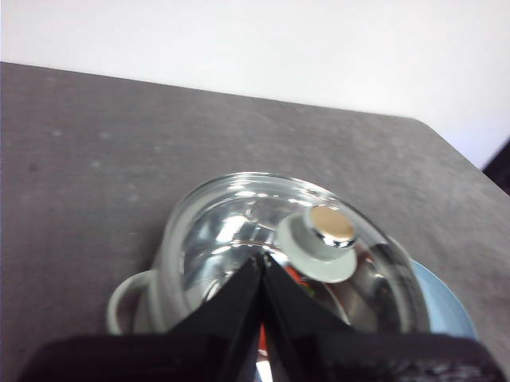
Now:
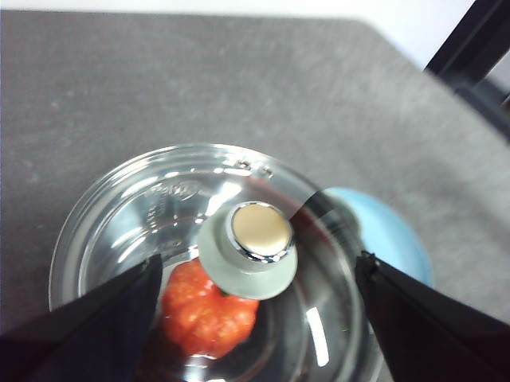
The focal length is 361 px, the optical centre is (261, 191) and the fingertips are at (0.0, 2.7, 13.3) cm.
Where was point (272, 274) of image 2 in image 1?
[335, 265]
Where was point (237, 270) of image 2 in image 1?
[309, 258]
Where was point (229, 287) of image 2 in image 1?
[303, 268]
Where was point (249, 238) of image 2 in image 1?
[322, 227]
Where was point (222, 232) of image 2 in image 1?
[299, 225]
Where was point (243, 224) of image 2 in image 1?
[318, 217]
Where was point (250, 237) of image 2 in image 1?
[323, 226]
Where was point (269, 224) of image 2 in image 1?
[338, 222]
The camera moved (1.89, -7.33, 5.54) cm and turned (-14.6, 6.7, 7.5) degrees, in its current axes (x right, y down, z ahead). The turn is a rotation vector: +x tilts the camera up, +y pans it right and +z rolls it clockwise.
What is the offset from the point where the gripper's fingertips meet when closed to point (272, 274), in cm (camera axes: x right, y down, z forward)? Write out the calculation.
In image 1: (335, 265)
Lens distortion: small
With the camera's turn undone = (335, 265) rotated by (14.6, -6.7, -7.5) degrees = (294, 164)
Parallax in y = 164 − 274 = -110 px
Pixels from centre = 164 − 191 = -27 px
Depth = (focal length × move down − pixels from centre × move ahead) / parallax = (361 × (-7.33) − (-27) × 5.54) / (-110) = (-2646.13 − (-149.58)) / (-110) = -2496.55 / (-110) = 22.7 cm
Right of the camera = (x − centre x) × depth / focal length = (272 − 261) × 22.7 / 361 = 0.7 cm
Down from the camera = (y − centre y) × depth / focal length = (274 − 191) × 22.7 / 361 = 5.2 cm
From the fingertips = (right, down, depth) − fingertips = (0.7, 5.2, 22.7) − (0.0, 2.7, 13.3) = (0.7, 2.5, 9.4) cm
Between the fingers? no
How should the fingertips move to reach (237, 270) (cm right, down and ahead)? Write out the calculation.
In image 1: (309, 258)
Lens distortion: small
With the camera's turn undone = (309, 258) rotated by (14.6, -6.7, -7.5) degrees = (268, 161)
Parallax in y = 161 − 270 = -109 px
Pixels from centre = 161 − 191 = -30 px
Depth = (focal length × move down − pixels from centre × move ahead) / parallax = (361 × (-7.33) − (-30) × 5.54) / (-109) = (-2646.13 − (-166.2)) / (-109) = -2479.93 / (-109) = 22.8 cm
Right of the camera = (x − centre x) × depth / focal length = (237 − 261) × 22.8 / 361 = -1.5 cm
Down from the camera = (y − centre y) × depth / focal length = (270 − 191) × 22.8 / 361 = 5.0 cm
From the fingertips = (right, down, depth) − fingertips = (-1.5, 5.0, 22.8) − (0.0, 2.7, 13.3) = (-1.5, 2.3, 9.5) cm
Between the fingers? no
